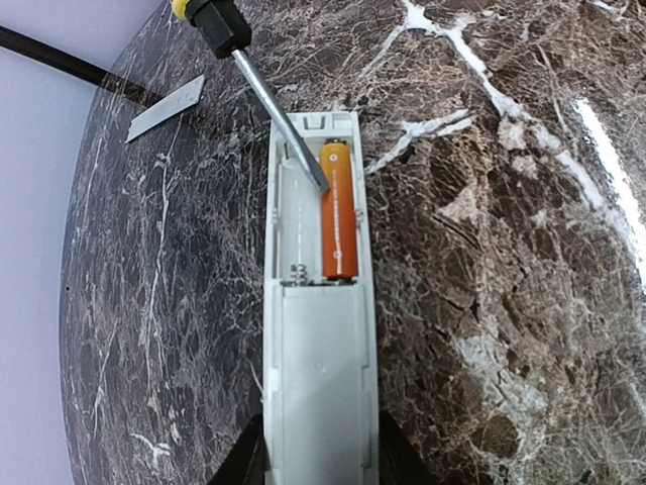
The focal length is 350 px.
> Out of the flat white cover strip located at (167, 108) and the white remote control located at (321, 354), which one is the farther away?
flat white cover strip
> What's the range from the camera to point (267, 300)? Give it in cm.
8.8
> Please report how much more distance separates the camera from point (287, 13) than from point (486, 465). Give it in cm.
11.7
